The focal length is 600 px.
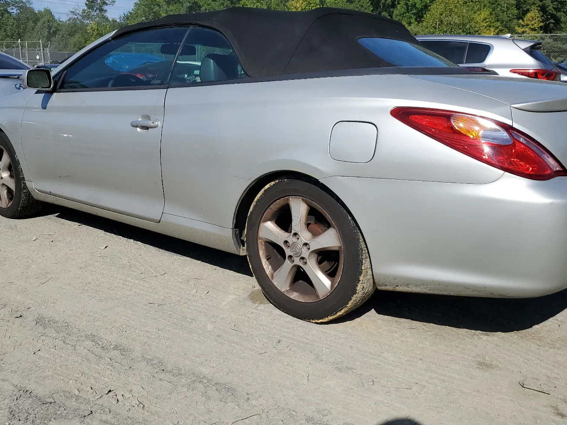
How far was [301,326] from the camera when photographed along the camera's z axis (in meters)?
2.98

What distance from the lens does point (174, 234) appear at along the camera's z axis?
356 centimetres

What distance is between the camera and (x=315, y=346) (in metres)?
2.78

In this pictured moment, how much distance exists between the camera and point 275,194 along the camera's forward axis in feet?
9.72

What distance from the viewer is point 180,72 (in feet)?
11.6

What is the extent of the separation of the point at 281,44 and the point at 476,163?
4.42 ft

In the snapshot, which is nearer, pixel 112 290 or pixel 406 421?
pixel 406 421

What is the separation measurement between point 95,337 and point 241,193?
0.99 m

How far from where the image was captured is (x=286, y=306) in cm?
304

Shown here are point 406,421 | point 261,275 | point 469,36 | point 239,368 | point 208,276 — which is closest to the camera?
point 406,421

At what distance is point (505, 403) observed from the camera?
90.5 inches

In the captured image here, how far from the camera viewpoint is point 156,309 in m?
3.21

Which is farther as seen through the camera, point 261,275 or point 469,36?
point 469,36

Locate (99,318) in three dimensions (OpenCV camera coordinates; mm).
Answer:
(-938, 538, 3096)

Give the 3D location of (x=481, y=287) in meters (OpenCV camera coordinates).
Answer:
(0.82, 0.31, 2.45)

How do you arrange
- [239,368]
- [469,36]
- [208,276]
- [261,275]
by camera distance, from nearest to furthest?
1. [239,368]
2. [261,275]
3. [208,276]
4. [469,36]

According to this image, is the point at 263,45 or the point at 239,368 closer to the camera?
the point at 239,368

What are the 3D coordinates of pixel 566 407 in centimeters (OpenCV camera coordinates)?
(108, 74, 226)

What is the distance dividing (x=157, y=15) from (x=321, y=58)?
76.8 meters

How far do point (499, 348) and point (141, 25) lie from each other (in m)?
2.94

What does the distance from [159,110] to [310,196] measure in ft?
3.85

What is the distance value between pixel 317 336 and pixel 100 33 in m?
81.1

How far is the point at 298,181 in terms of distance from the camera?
285 cm
